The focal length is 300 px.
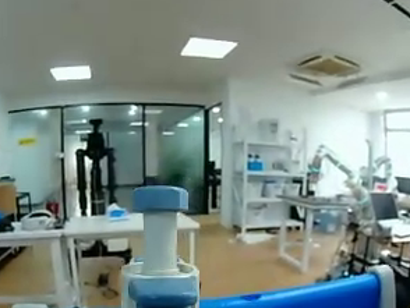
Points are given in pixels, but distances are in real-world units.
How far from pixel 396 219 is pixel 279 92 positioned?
3.438 m

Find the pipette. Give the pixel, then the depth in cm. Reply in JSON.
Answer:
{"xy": [160, 291], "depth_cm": 7.8}

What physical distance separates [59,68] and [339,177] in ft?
15.399

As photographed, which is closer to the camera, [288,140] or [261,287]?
[261,287]

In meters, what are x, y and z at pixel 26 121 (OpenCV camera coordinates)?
(-3.447, -0.835, 5.116)

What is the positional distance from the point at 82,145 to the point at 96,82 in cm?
127.3

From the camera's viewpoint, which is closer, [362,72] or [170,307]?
[170,307]

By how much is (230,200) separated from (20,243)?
3.846 m

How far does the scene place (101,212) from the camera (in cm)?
289.5

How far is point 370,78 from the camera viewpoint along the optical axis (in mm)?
4000

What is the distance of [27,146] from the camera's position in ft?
16.662

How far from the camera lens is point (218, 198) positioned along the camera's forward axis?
5.987 m

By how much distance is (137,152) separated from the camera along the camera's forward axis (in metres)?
5.733

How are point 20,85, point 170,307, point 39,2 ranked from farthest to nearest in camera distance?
1. point 20,85
2. point 39,2
3. point 170,307

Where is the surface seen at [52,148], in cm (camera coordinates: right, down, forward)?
(-292.3, -23.5, 525.9)

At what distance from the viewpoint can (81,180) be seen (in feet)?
9.496

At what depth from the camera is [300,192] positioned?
188.37 inches

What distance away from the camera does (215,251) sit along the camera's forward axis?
353.3 cm
